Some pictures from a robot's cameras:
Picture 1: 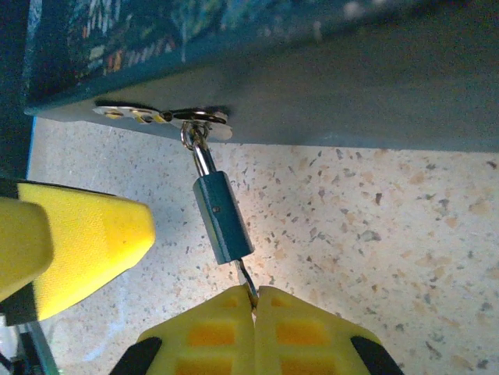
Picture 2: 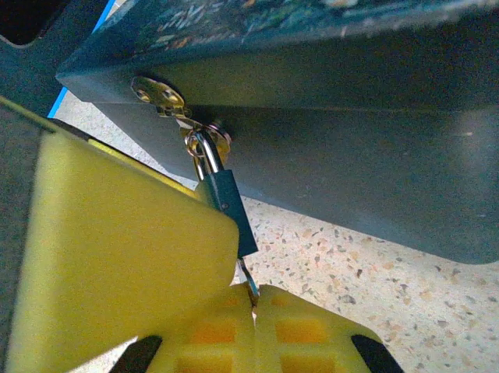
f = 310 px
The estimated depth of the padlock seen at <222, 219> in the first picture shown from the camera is eight centimetres.
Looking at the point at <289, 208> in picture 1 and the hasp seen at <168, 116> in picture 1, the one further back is the point at <289, 208> in picture 1.
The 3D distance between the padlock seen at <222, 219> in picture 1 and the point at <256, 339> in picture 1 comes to three centimetres.
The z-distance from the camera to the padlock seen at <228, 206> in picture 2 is eight centimetres.
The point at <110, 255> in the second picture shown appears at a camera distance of four centimetres.
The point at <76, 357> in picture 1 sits twenty-seven centimetres from the camera.
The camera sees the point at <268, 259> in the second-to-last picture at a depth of twelve centimetres.
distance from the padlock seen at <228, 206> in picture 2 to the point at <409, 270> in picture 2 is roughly eight centimetres
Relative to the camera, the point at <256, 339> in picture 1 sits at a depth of six centimetres.
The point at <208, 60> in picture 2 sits seven centimetres from the camera.
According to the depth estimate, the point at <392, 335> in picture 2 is eleven centimetres from the camera.
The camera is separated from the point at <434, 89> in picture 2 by five centimetres.
